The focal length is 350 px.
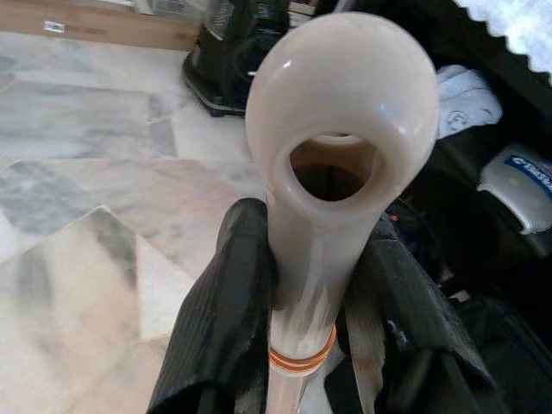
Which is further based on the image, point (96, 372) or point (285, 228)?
point (96, 372)

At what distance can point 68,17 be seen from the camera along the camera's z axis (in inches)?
44.05

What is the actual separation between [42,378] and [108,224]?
342 mm

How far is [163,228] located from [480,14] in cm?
87.9

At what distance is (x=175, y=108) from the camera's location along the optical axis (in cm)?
117.7

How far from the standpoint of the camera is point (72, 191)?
865mm

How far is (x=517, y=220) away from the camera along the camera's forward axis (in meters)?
0.706

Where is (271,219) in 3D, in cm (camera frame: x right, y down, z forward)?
(-0.1, 0.3, 7.1)

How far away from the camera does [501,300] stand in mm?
947

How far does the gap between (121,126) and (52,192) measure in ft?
0.957

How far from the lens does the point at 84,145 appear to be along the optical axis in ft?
3.110

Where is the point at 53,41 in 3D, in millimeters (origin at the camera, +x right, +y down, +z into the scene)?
(-717, -524, 1126)

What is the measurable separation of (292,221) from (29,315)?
0.818 m

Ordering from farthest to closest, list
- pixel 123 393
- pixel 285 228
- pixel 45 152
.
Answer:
pixel 45 152 > pixel 123 393 > pixel 285 228

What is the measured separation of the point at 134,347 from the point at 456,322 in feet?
2.592

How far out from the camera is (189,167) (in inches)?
41.32

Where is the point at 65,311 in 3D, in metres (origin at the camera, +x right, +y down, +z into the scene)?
(-0.432, 0.216, 0.715)

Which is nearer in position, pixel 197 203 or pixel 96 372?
pixel 96 372

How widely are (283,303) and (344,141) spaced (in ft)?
0.140

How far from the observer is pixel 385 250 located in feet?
0.233

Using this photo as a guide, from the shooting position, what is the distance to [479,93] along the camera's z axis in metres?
0.826

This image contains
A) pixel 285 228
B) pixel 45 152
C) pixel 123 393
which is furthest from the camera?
pixel 45 152
